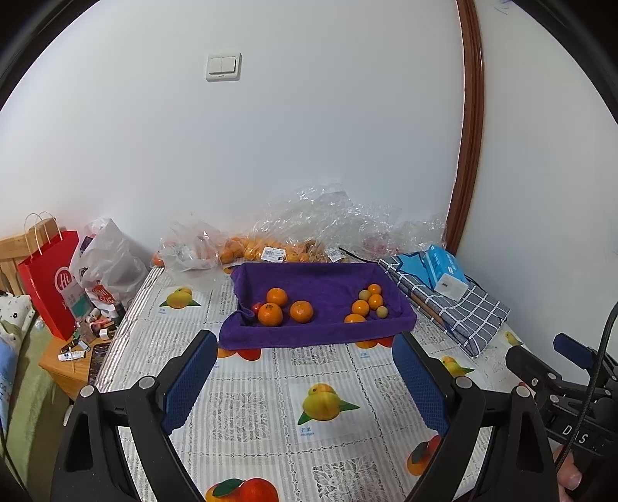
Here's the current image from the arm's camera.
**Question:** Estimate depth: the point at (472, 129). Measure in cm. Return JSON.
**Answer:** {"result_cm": 56.3}

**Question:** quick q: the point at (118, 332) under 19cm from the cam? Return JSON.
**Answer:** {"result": false}

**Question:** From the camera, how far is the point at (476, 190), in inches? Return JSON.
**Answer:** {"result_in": 25.3}

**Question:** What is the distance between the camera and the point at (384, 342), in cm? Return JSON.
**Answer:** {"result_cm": 40.5}

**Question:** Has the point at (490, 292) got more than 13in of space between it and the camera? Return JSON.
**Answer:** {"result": true}

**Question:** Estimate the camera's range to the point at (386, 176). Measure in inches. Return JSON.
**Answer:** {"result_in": 25.9}

